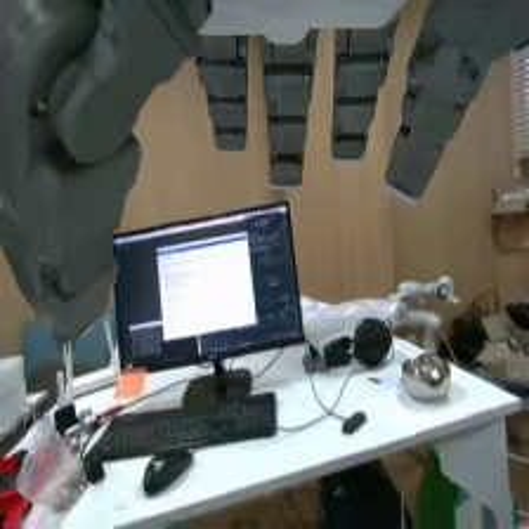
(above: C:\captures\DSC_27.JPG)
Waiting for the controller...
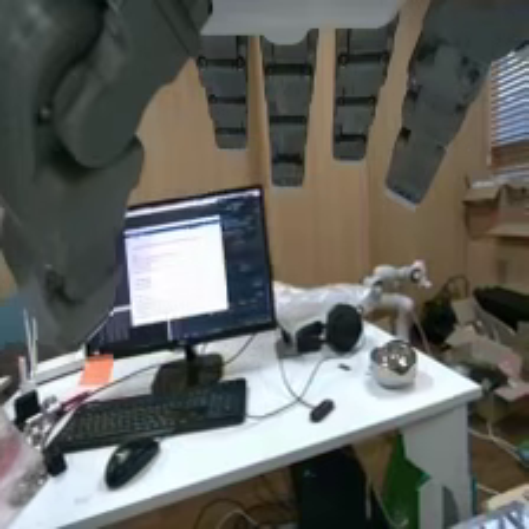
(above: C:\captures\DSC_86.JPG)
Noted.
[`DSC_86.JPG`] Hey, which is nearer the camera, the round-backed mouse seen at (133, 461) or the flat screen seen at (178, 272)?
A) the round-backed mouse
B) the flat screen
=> A
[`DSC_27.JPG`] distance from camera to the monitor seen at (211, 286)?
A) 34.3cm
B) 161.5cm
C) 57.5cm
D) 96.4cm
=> D
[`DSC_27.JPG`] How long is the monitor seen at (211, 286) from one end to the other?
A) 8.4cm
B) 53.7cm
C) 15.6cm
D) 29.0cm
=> B
